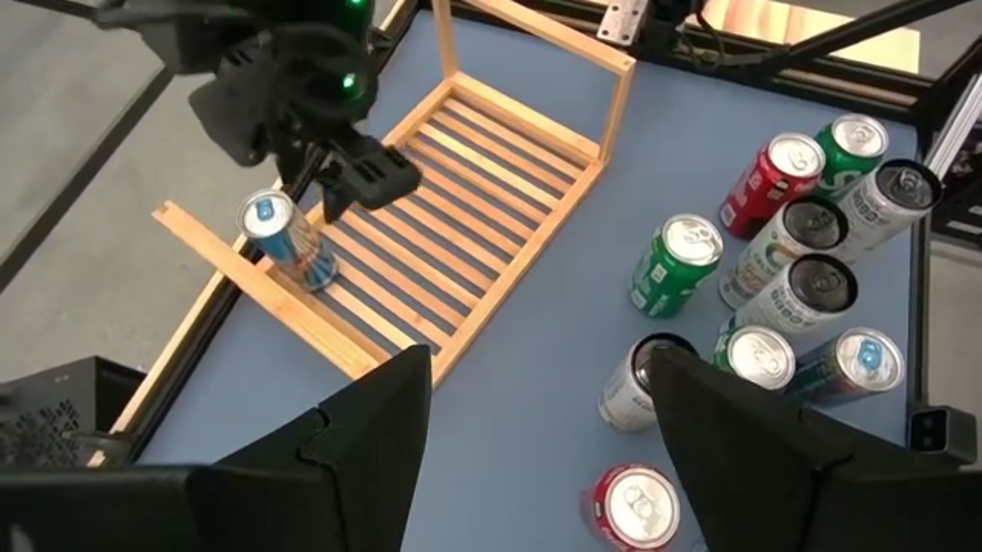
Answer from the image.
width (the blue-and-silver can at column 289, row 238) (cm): 4.9
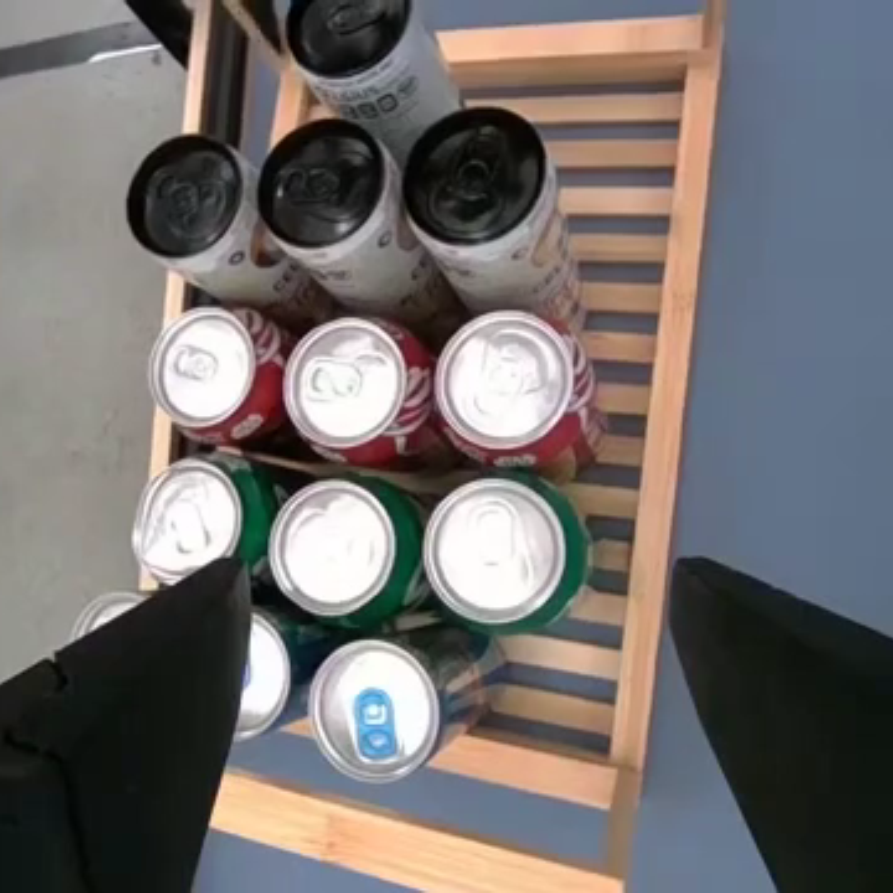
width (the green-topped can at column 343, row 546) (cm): 6.1
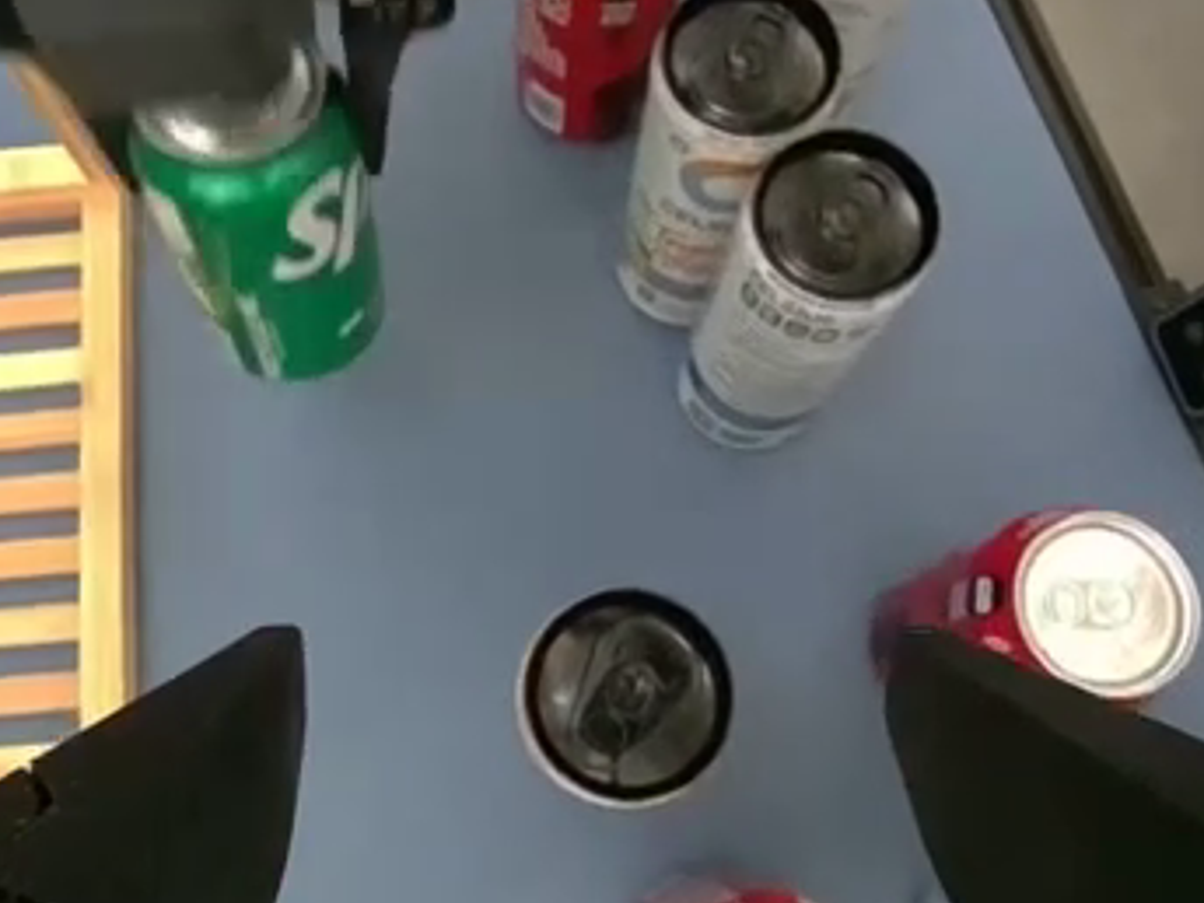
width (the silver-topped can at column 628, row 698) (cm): 5.6
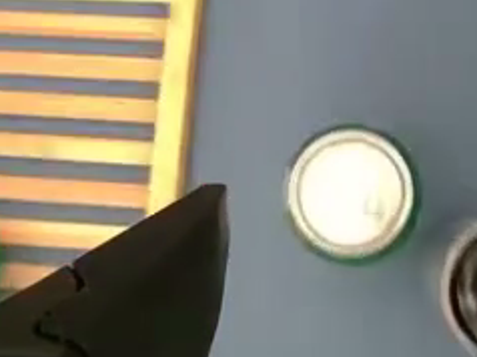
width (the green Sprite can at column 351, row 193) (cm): 5.7
